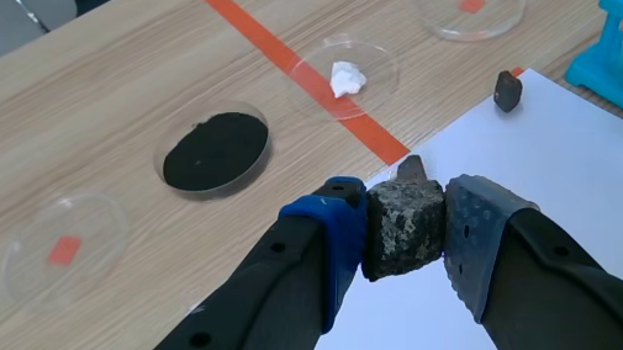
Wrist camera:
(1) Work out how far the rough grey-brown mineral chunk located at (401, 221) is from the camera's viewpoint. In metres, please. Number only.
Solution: 0.137
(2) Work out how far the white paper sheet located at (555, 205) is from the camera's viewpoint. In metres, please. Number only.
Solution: 0.300
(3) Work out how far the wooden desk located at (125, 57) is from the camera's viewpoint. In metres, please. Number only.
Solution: 0.459
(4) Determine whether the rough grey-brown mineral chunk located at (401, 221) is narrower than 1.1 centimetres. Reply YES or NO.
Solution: NO.
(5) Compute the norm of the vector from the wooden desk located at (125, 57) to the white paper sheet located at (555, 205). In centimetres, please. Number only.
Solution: 40.5
